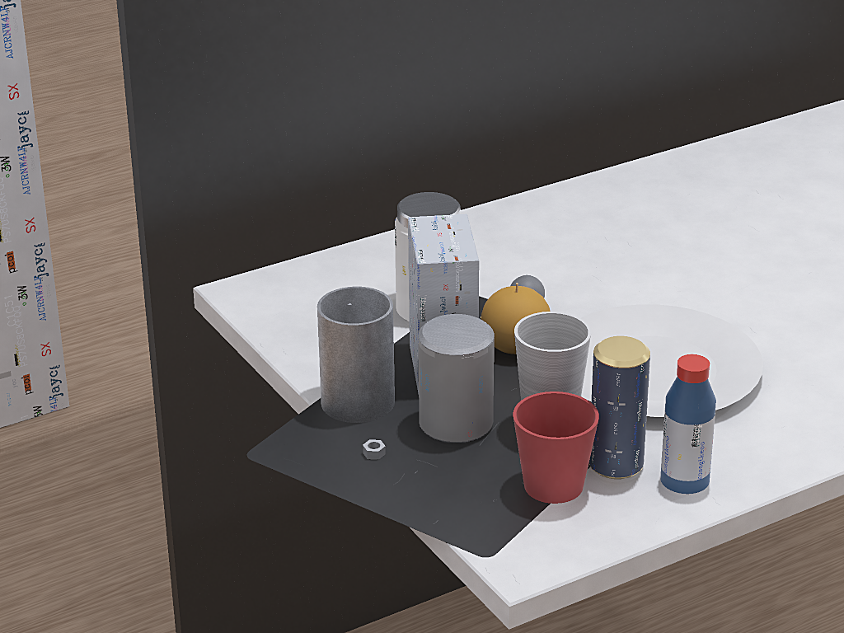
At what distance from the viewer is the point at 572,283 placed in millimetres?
2211

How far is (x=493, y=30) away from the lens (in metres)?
2.407

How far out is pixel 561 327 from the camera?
194.3 centimetres

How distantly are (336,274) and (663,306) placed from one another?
0.375 m

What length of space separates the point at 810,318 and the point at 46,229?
53.93 inches

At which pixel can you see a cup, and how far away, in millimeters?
(551, 353), 1878 millimeters

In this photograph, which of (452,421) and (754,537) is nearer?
(452,421)

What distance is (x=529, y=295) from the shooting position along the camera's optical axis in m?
2.057

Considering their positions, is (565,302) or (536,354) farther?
(565,302)

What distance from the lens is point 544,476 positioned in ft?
6.026

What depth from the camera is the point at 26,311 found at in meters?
3.108

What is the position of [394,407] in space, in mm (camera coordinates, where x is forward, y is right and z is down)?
(1998, -28, 93)

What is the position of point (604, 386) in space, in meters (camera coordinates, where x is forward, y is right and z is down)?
(1.837, 0.170, 0.066)

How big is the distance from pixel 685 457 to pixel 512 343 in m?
0.275

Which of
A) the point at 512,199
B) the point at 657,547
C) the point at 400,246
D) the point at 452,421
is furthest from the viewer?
the point at 512,199

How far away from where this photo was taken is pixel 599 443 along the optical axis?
1872mm

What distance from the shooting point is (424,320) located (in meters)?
1.970

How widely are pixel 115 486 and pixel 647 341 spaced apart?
1211mm
